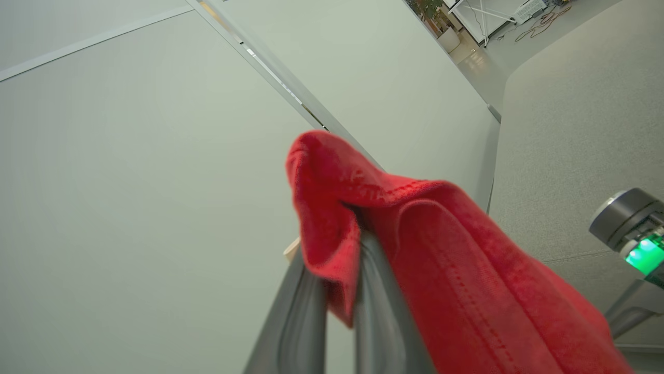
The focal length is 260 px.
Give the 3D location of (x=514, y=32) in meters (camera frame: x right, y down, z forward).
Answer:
(2.215, -1.762, 2.984)

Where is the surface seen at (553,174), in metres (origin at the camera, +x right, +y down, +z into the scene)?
(0.483, -0.007, 0.538)

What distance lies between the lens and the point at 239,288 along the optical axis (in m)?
0.451

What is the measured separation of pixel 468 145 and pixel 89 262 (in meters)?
1.140

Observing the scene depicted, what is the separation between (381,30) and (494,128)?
71.7cm

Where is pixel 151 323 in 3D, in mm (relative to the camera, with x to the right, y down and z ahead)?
(-277, 223, 368)

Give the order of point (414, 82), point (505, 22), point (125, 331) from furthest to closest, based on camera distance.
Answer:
point (505, 22), point (414, 82), point (125, 331)

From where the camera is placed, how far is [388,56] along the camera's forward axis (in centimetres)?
88.2

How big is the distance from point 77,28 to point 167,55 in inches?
6.37

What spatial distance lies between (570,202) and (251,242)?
61.6 cm

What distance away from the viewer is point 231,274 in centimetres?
45.1

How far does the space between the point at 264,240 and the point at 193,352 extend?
0.688ft

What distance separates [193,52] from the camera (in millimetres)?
524

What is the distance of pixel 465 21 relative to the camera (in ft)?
11.624

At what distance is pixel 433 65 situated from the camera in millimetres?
1024

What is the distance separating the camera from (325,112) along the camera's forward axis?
25.67 inches

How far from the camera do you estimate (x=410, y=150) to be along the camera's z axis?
2.626 ft

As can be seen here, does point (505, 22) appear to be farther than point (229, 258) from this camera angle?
Yes

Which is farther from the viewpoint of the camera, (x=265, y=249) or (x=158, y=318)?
(x=265, y=249)

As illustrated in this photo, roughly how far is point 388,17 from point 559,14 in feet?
9.114

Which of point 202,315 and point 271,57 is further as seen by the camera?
point 271,57

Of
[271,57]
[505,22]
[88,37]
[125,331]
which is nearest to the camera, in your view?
[125,331]

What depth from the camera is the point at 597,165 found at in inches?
18.31
